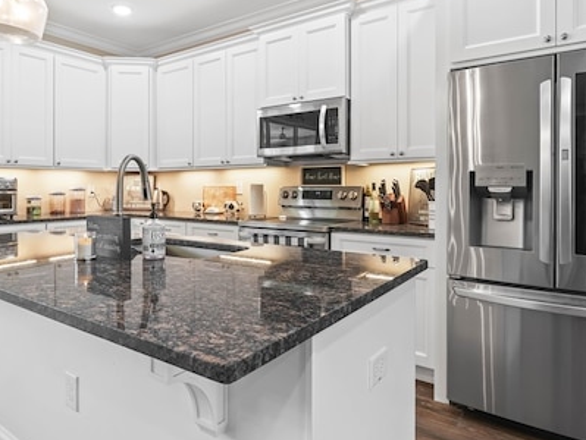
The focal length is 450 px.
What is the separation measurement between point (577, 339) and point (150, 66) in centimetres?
429

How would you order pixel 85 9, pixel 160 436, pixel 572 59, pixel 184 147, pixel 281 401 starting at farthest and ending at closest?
pixel 184 147
pixel 85 9
pixel 572 59
pixel 160 436
pixel 281 401

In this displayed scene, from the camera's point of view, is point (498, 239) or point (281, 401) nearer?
point (281, 401)

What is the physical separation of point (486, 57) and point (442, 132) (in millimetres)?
445

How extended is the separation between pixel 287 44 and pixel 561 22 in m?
2.05

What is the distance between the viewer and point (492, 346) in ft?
8.39

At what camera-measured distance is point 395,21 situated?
3.29 m

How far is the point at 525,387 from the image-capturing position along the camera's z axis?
2480mm

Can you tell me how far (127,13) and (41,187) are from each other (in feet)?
6.36

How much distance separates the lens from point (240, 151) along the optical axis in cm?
414

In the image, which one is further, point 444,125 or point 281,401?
point 444,125

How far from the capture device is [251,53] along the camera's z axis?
4.02 meters

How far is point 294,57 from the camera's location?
12.2 ft

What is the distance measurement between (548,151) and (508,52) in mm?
564

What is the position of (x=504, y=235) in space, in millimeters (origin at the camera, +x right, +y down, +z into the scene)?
(1084, 71, 2503)

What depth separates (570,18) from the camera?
2290 mm

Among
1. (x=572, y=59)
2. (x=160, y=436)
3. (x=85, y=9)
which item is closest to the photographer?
(x=160, y=436)

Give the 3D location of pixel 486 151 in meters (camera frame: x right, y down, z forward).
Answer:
(1.01, -0.37, 2.49)

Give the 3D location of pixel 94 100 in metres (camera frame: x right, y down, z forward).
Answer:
(-2.06, -1.24, 4.40)

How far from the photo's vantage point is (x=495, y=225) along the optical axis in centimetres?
253

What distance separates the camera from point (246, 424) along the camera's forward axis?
116cm

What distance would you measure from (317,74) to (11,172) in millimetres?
3039

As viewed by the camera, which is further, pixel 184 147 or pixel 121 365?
pixel 184 147
